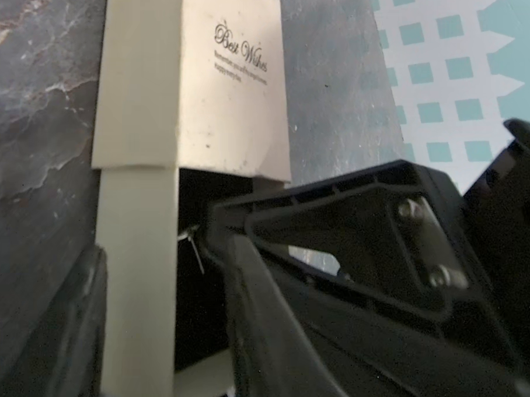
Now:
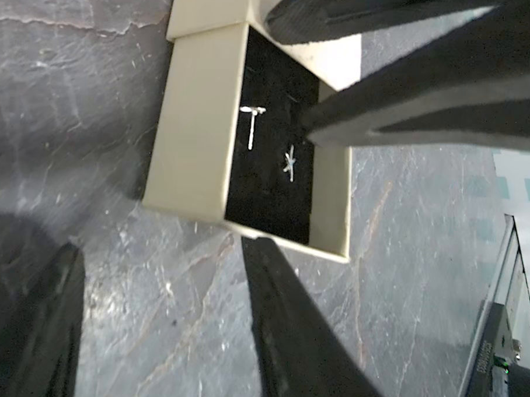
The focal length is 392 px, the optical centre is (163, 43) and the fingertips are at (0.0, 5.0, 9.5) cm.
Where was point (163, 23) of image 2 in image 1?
[86, 151]
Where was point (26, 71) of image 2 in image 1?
out of view
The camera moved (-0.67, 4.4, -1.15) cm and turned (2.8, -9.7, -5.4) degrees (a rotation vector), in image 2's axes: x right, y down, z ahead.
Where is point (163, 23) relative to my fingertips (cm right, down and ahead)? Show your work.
Match in image 1: (86, 151)
Lens distortion: small
With the camera's turn undone = (86, 151) rotated by (-2.8, 9.7, 5.4) degrees = (142, 165)
Shift in y = 165 - 23 = 142 px
Pixels from centre = 165 - 43 = 122 px
Depth = (focal length * move down - pixels from centre * move ahead) / shift = (392 * 4.4 - 122 * (-1.15)) / 142 = (1724.8 - (-140.3)) / 142 = 1865.1 / 142 = 13.1 cm
Right of the camera = (x - centre x) * depth / focal length = (163 - 163) * 13.1 / 392 = 0.0 cm
Down from the camera = (y - centre y) * depth / focal length = (23 - 43) * 13.1 / 392 = -0.7 cm
Offset = (right, down, depth) - fingertips = (0.0, -0.7, 13.1) - (0.0, 5.0, 9.5) = (0.0, -5.7, 3.6) cm
Between the fingers? no
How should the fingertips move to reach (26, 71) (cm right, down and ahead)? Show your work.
Match in image 1: out of view, so can't triangulate
Depth by eye: about 10.2 cm
Right of the camera = (x - centre x) * depth / focal length = (26 - 163) * 10.2 / 392 = -3.6 cm
Down from the camera = (y - centre y) * depth / focal length = (71 - 43) * 10.2 / 392 = 0.7 cm
Offset = (right, down, depth) - fingertips = (-3.6, 0.7, 10.2) - (0.0, 5.0, 9.5) = (-3.6, -4.3, 0.7) cm
Between the fingers? no
